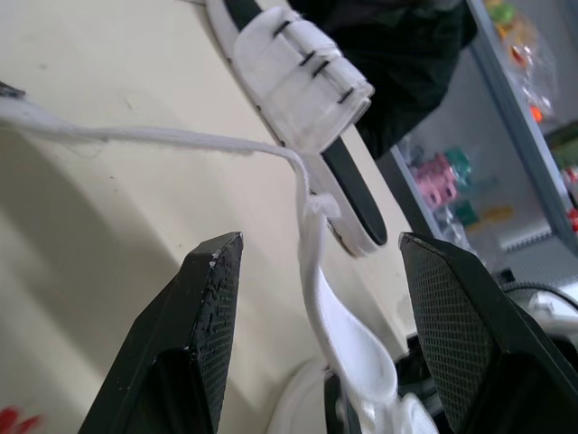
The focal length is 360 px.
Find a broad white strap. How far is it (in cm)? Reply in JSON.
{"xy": [310, 94], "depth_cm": 27.5}
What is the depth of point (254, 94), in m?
0.277
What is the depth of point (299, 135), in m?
0.285
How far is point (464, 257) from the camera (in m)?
0.077
